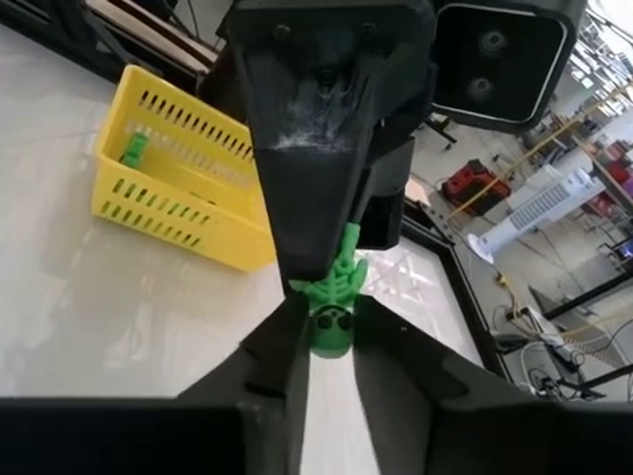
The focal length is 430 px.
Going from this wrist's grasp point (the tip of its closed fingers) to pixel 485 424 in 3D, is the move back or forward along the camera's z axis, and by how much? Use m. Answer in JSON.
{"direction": "back", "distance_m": 0.065}

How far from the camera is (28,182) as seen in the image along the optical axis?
25.2cm

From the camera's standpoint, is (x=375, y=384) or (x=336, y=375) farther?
(x=336, y=375)

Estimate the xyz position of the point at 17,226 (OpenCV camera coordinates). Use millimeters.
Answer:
(-171, -6, 231)

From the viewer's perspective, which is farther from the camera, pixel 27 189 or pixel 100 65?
pixel 100 65

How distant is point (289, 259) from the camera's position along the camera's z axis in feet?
0.384

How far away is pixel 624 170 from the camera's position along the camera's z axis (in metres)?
3.433

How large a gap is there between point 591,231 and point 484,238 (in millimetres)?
925

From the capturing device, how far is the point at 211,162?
0.363m

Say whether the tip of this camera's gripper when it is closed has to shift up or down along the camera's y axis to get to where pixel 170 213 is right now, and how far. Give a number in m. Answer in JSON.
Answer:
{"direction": "up", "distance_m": 0.035}

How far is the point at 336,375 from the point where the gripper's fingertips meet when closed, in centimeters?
26.8

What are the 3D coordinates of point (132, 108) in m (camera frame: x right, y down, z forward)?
(-0.140, -0.098, 0.313)

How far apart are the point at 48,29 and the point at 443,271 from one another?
1.782 ft

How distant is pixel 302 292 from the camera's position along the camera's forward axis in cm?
10.9

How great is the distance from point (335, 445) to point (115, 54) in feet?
1.184

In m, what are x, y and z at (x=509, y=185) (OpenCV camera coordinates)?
(1.759, -0.476, 3.984)

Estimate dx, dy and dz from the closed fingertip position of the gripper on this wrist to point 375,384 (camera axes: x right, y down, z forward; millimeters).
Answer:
(7, 9, -28)

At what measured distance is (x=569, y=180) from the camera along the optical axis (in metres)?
3.653

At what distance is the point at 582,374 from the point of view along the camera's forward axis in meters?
3.489

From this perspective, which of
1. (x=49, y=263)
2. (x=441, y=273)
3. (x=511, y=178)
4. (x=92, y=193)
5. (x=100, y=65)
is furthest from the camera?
(x=511, y=178)

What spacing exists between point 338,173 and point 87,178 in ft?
0.779

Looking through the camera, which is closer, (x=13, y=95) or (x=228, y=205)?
(x=13, y=95)

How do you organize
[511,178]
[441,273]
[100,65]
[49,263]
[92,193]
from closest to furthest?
[49,263]
[92,193]
[100,65]
[441,273]
[511,178]

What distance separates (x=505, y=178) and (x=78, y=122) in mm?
4169

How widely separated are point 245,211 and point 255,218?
0.011m

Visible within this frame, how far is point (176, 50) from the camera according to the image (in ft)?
1.420

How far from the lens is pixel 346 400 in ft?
1.156
